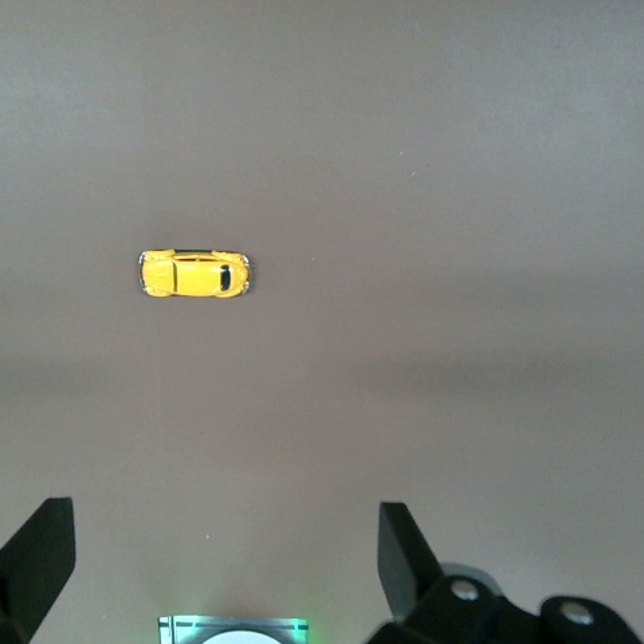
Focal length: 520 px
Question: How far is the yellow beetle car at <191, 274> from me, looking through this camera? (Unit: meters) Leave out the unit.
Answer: 0.502

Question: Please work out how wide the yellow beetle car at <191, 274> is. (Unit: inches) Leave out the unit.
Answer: 1.8

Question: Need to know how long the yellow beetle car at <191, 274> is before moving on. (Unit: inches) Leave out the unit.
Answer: 4.3

